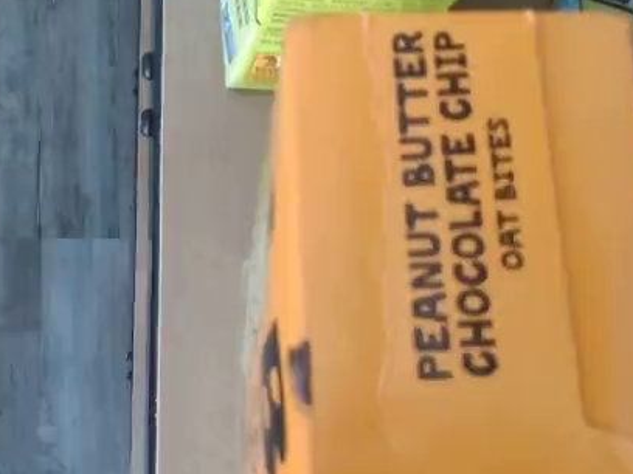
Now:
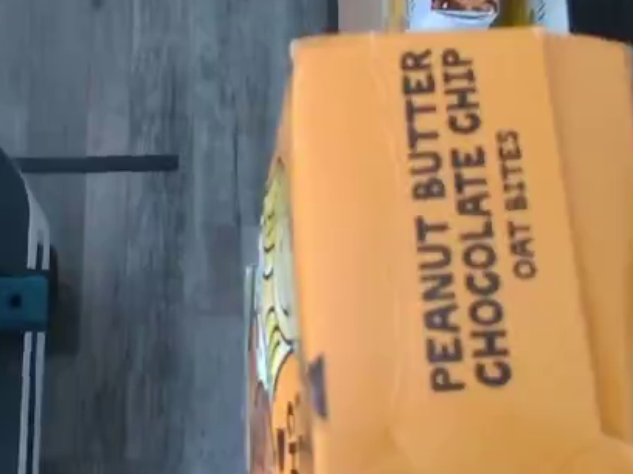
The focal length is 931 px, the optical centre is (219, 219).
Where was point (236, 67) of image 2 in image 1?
[42, 78]
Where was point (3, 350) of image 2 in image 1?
out of view
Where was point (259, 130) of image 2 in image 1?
[64, 143]
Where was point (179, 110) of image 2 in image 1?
out of view
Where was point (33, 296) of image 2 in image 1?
out of view
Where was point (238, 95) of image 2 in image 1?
[43, 106]
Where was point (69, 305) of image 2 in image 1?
out of view
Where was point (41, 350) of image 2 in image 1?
out of view
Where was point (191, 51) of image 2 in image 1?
out of view
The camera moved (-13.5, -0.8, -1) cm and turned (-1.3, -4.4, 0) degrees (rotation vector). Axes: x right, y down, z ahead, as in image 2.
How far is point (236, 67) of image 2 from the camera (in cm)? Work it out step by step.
Same point in image 1: (42, 78)
Lens distortion: small
With the camera's turn undone = (42, 78) rotated by (1.3, 4.4, 0) degrees = (115, 58)
Shift in x = 115 - 236 = -121 px
Pixels from centre = 115 - 219 = -104 px
Depth = (focal length * move right - pixels from centre * move ahead) / shift = (931 * (-13.5) - (-104) * (-1)) / (-121) = (-12568.5 - 104) / (-121) = -12672.5 / (-121) = 104.7 cm
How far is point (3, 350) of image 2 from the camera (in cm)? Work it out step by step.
Same point in image 1: out of view, so can't triangulate
Depth by eye ≈ 65.9 cm
